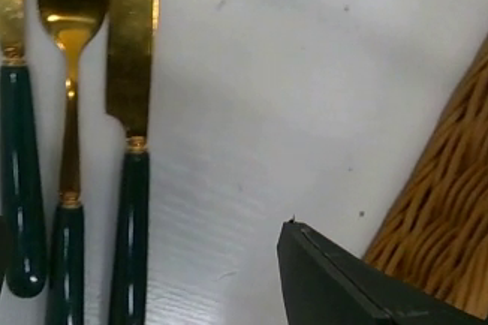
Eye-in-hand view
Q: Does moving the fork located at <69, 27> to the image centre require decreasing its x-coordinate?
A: no
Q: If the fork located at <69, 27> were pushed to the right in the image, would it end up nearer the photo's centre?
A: yes
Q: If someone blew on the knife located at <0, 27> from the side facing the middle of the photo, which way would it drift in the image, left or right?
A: left
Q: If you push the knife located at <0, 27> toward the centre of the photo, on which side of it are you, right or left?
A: left
